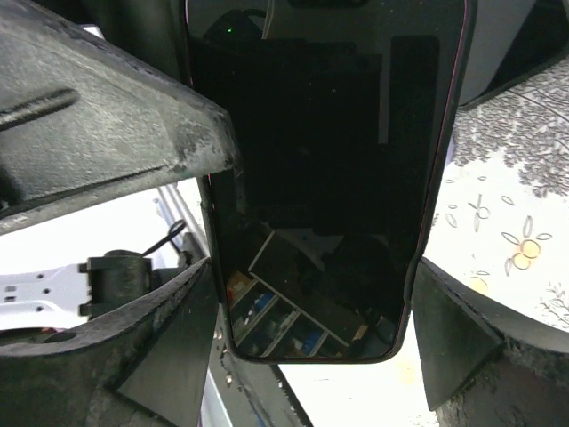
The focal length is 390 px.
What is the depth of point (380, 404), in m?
0.271
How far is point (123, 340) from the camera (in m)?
0.074
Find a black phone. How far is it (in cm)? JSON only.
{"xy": [330, 73], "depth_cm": 10.1}
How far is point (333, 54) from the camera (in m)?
0.099
